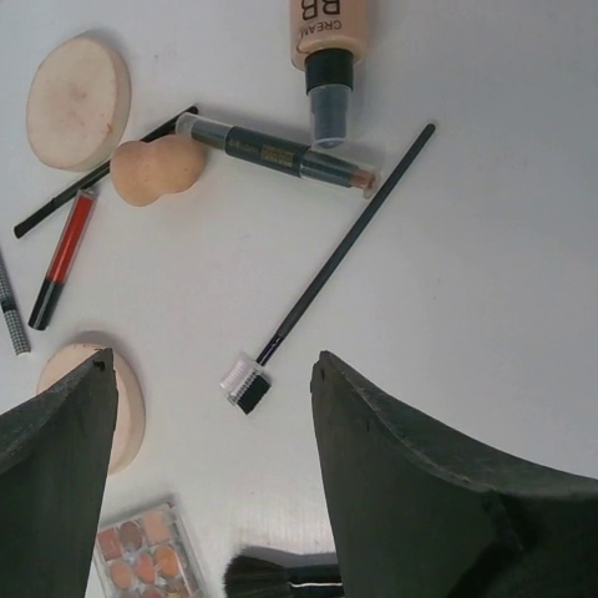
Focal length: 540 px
How far are you from the eyeshadow palette? Measure from the fingertips. [meters]
0.238 m
How far apart sideways are the gripper tips and the thin dark handle at (356, 231), and in what direction? [meters]
right: 0.070 m
Need to know: does aligning with the round peach powder disc at (128, 432) require a leftward move of the jaws?
yes
How far away is the long thin black brush at (247, 383) from the hand's fingertips? [meters]
0.153 m
how far is the round peach powder disc at (128, 432) in front of gripper along the direction its pointing
[meters]
0.063 m
How far forward is the thin dark handle at (356, 231), measured from the fingertips along where the gripper points? [meters]
0.114 m
